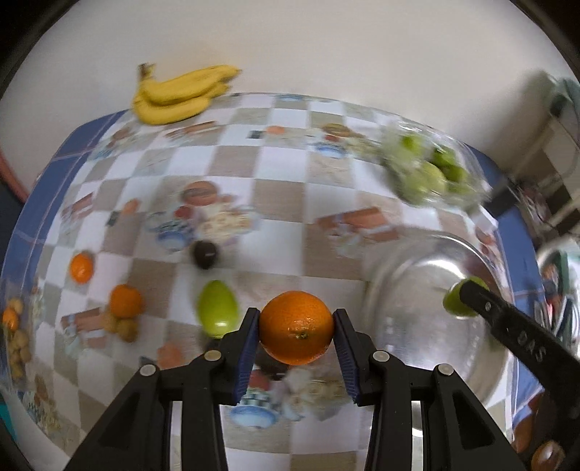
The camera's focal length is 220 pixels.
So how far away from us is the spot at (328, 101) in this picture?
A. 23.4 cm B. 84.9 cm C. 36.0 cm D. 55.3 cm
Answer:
C.
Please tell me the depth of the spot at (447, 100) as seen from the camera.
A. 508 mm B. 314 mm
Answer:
B.
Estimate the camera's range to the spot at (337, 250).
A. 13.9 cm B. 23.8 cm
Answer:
B.
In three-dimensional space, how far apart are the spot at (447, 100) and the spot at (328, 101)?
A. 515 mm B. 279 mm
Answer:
B.
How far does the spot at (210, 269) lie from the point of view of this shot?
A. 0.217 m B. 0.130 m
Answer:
A.
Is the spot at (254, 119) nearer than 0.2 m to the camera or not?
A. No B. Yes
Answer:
A.
